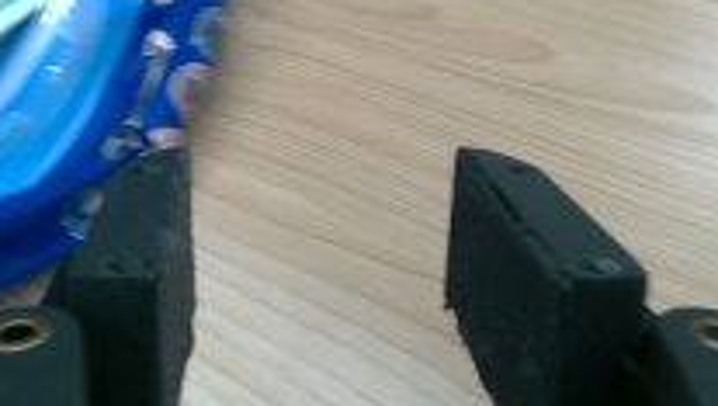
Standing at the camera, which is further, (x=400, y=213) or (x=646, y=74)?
(x=646, y=74)

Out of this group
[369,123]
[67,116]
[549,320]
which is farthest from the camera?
[369,123]

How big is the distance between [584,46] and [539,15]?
20mm

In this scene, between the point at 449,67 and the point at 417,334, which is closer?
the point at 417,334

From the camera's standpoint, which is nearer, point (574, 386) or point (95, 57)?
point (574, 386)

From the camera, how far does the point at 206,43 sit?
0.749 ft

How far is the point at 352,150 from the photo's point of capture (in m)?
0.23

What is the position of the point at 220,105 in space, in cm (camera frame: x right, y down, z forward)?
(-4.5, -3.1, 23.9)

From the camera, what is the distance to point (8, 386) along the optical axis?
0.06 meters

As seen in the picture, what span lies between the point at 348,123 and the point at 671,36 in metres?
0.11

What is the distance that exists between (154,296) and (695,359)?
4.9cm

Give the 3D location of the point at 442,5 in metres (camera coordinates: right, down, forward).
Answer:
(0.029, -0.071, 0.271)

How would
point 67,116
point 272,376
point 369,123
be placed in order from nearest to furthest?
1. point 272,376
2. point 67,116
3. point 369,123

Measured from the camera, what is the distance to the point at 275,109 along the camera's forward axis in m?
0.24

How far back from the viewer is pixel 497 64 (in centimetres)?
25.3

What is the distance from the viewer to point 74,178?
0.635 ft

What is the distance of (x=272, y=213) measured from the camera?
0.21 metres

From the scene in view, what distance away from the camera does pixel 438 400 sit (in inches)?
7.16

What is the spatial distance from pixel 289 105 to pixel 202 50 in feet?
0.11

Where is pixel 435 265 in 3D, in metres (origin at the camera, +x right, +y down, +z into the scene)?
(0.019, 0.016, 0.204)

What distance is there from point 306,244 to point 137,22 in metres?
0.09

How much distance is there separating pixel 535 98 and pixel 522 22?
0.123ft

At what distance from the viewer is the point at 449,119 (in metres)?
0.24
